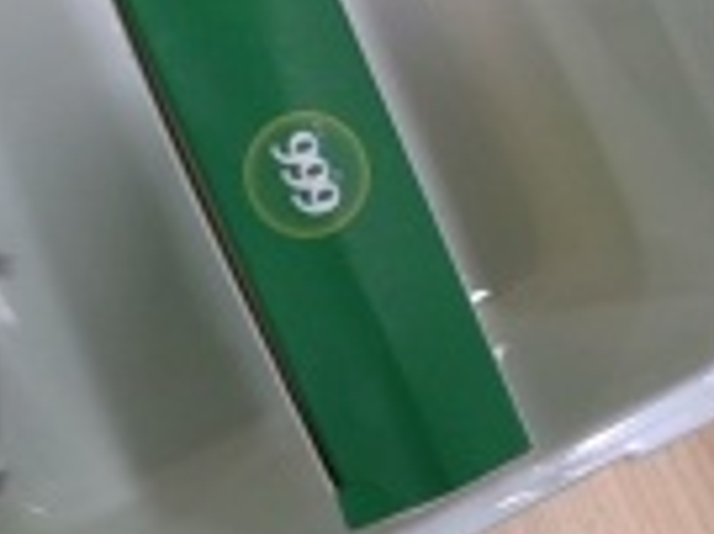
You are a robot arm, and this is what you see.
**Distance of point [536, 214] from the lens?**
Roughly 29.6 cm.

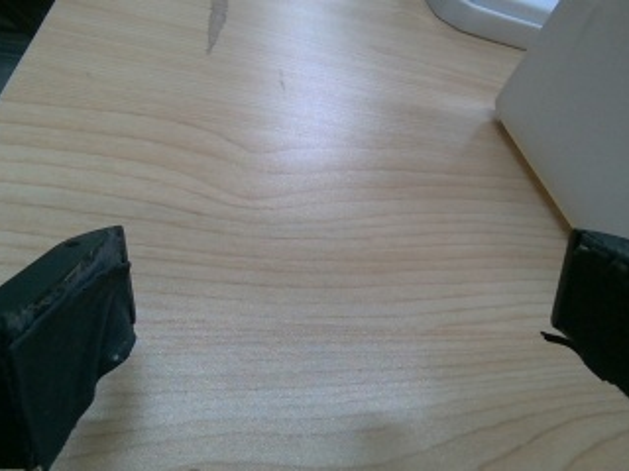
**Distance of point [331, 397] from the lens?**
Roughly 12.8 cm.

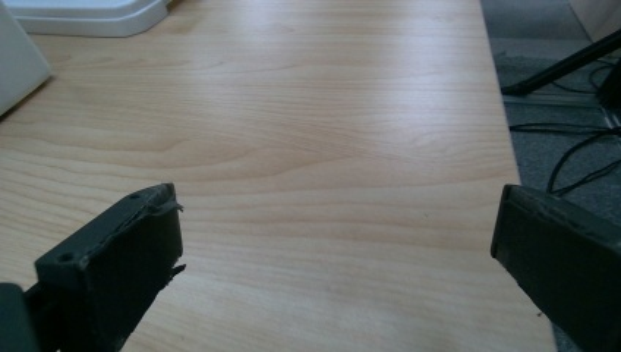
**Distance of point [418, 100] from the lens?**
Roughly 21.4 cm.

